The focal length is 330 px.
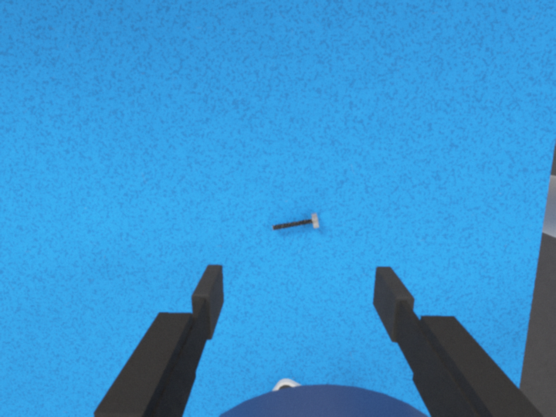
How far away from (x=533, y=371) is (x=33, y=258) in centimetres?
134.0

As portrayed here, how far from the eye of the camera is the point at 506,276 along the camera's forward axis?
1.038 ft

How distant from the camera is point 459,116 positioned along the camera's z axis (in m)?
0.284

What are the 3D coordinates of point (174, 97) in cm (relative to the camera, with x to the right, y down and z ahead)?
(-9.2, -9.9, 29.0)

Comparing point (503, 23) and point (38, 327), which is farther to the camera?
point (38, 327)

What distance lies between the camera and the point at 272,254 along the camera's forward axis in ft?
1.053

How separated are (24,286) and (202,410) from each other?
0.233m

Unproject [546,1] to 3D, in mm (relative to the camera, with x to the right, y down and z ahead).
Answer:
(215, -166, 262)

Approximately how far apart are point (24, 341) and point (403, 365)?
1.342 feet

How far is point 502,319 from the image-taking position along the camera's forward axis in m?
0.327

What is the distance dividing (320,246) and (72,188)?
9.65 inches

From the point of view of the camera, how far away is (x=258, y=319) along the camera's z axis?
1.109ft

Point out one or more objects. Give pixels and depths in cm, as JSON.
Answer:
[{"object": "bolt", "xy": [298, 223], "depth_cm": 30.3}]

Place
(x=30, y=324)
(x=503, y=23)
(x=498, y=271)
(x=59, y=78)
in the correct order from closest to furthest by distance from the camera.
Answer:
(x=503, y=23) < (x=59, y=78) < (x=498, y=271) < (x=30, y=324)

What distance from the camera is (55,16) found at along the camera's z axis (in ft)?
0.915

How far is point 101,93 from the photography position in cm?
29.2

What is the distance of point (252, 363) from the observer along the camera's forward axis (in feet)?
1.149

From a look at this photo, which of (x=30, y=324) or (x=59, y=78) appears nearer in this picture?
(x=59, y=78)
